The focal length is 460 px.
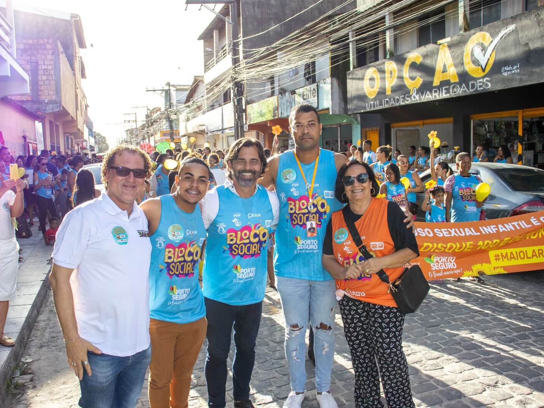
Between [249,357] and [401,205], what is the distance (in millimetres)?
4550

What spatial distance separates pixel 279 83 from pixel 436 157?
14.8 metres

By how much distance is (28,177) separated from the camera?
1087 centimetres

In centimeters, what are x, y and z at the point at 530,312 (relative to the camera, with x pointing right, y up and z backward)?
(302, -127, -538)

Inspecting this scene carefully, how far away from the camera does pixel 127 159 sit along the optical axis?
2.47m

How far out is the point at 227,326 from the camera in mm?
3194

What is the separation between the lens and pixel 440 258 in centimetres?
608

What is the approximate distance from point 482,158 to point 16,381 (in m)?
12.0

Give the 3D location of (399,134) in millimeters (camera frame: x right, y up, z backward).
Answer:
(4926, 2693, -17674)

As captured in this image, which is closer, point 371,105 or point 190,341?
point 190,341

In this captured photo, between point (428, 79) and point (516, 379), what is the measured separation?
36.8 feet

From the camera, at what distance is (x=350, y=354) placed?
14.8 feet

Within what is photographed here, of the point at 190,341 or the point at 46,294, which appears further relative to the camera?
the point at 46,294

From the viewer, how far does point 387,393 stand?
3.03 meters

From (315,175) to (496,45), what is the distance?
9862 mm

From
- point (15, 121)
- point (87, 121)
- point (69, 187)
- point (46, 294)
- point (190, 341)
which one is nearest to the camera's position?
point (190, 341)

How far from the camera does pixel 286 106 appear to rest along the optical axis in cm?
2230

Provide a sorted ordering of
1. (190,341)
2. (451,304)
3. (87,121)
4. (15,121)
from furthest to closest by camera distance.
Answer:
(87,121)
(15,121)
(451,304)
(190,341)

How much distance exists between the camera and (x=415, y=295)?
304cm

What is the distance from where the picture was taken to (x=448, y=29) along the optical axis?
559 inches

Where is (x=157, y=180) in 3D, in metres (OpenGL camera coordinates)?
(-2.18, 0.46, -8.67)

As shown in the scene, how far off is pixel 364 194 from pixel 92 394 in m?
2.03

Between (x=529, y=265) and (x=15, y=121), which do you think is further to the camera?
(x=15, y=121)
